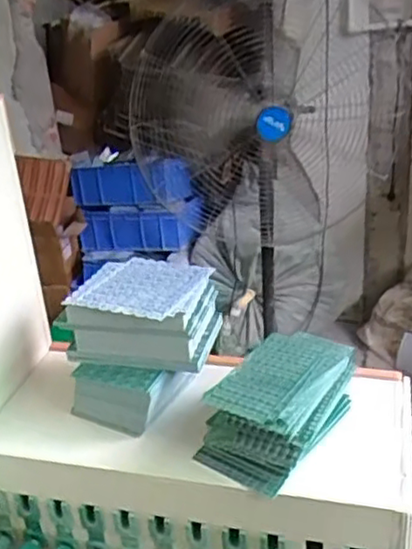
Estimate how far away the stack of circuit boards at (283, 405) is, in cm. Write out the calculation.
Edge pixels: (331, 340), (217, 472)
Real size ≈ 16.8 cm
Size in the image = sqrt((331 - 217)^2 + (472 - 340)^2) = 174 px
Focal length ≈ 670 px
Depth = focal length * real size / size in the image = 670 * 16.8 / 174 = 64.7 cm
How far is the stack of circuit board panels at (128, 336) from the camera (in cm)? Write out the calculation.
Edge pixels: (137, 256), (137, 436)
Real size ≈ 18.8 cm
Size in the image = 436 - 256 = 180 px
Depth = focal length * real size / size in the image = 670 * 18.8 / 180 = 70.0 cm
